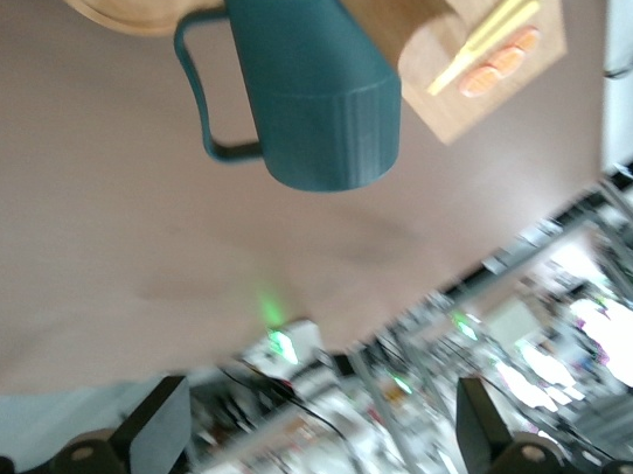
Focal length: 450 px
Tell me the sideways offset of the handle at (250, 151) relative to the end effector.
left by 5 cm
How far does the arm still need to advance before the fingertips are even with the handle at (250, 151)?
10 cm
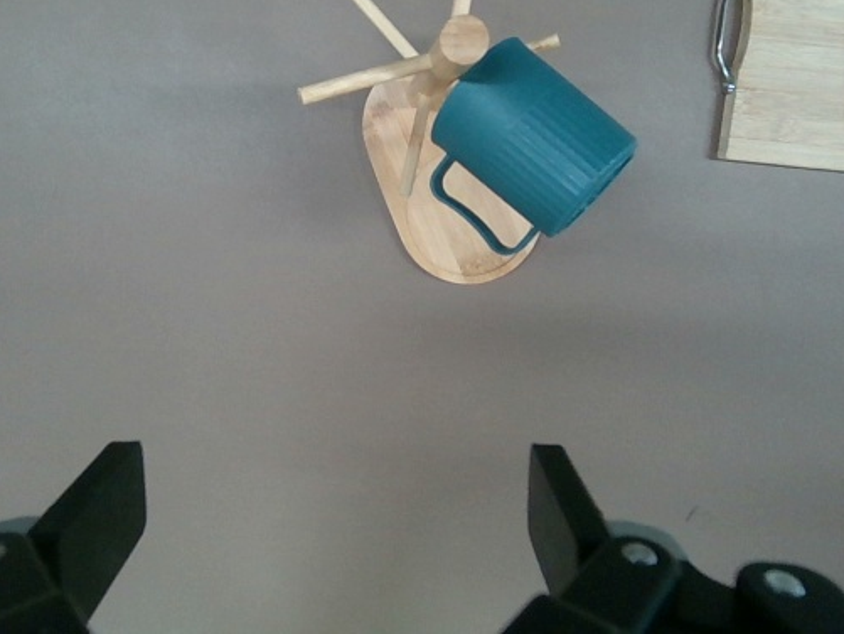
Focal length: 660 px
Tell me the sideways offset of the cup at (516, 123) relative to the end effector.
right by 8 cm
How far does the arm still need to advance before the fingertips are even with the cup at (516, 123)?
19 cm
